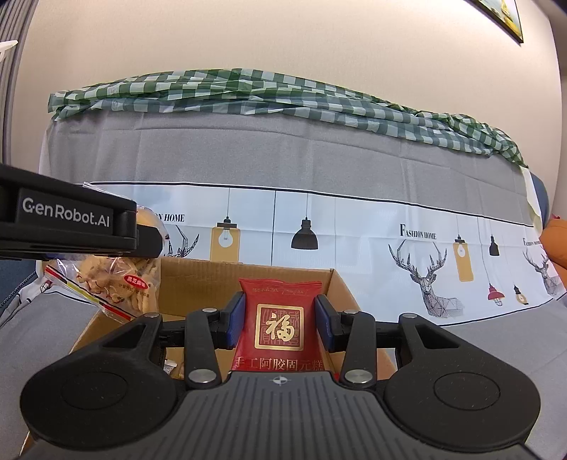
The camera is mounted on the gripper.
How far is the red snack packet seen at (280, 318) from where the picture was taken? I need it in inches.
4.8

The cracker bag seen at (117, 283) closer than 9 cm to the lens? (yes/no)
No.

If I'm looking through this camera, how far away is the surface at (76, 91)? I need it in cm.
43.0

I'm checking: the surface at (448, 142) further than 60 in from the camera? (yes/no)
No.

